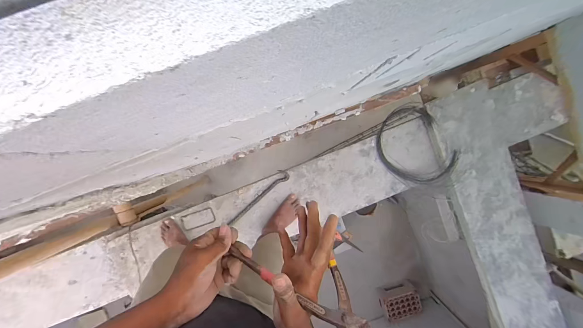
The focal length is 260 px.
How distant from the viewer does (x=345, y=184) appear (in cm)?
131.2

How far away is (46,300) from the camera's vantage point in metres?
1.33

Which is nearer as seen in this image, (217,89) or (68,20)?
(68,20)

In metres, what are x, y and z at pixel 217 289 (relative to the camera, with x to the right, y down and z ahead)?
(-0.100, 0.169, 0.357)

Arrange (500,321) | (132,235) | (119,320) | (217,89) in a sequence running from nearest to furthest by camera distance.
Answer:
(217,89) < (119,320) < (132,235) < (500,321)

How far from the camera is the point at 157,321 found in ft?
0.97

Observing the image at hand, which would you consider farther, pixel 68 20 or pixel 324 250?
pixel 324 250

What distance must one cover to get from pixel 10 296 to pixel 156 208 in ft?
2.76

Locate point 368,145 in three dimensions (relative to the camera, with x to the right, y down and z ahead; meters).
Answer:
(0.378, -0.089, 1.300)

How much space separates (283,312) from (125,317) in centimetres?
17.3

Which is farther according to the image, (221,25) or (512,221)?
(512,221)

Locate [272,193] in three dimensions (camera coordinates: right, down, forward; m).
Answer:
(-0.090, 0.140, 1.256)

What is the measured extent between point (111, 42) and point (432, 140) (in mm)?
1408

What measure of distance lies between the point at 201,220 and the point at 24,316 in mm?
1045

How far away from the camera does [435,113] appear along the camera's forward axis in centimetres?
126.6

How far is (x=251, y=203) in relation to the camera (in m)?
1.26

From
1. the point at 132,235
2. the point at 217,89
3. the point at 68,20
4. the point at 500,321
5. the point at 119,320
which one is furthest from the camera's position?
the point at 500,321

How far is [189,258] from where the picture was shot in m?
0.32

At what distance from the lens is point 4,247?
40.91 inches

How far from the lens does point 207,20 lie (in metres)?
0.10

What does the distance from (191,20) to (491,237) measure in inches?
65.29

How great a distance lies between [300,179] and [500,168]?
992 millimetres

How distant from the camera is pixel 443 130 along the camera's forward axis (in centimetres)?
127.1
